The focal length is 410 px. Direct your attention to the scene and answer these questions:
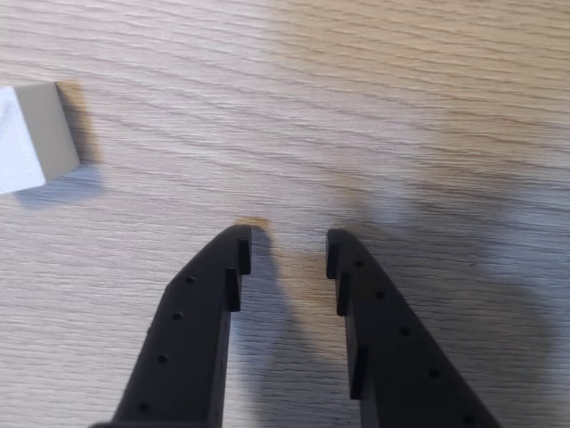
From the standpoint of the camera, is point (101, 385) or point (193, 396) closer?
point (193, 396)

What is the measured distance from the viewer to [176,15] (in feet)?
0.36

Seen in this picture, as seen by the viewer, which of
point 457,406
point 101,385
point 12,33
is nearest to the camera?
point 457,406

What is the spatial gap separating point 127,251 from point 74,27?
79mm

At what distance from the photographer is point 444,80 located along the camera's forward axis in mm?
118

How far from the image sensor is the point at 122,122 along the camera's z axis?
0.12m

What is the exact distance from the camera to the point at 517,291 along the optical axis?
0.14 meters

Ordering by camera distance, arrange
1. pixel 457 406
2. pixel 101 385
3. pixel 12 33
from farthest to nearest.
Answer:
pixel 101 385
pixel 12 33
pixel 457 406

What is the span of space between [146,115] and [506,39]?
0.407 feet

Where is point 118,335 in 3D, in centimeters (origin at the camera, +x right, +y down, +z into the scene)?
(-6.2, 5.3, 14.4)

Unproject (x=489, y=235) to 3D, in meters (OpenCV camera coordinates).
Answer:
(0.079, 0.012, 0.134)

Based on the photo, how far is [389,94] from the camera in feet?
0.39

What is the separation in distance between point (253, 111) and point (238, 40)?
22 millimetres

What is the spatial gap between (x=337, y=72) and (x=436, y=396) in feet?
0.30

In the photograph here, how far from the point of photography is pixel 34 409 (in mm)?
156

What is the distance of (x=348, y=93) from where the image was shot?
0.12 metres

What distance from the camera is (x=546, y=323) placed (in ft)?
0.47

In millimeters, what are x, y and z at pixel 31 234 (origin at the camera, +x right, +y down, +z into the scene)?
(-93, 12, 130)

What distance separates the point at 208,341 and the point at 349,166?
71 mm

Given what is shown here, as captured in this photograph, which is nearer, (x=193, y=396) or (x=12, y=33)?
(x=193, y=396)

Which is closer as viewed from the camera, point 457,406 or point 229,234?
point 457,406

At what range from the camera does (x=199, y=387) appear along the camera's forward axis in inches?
2.72

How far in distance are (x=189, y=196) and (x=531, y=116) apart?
12.4 cm
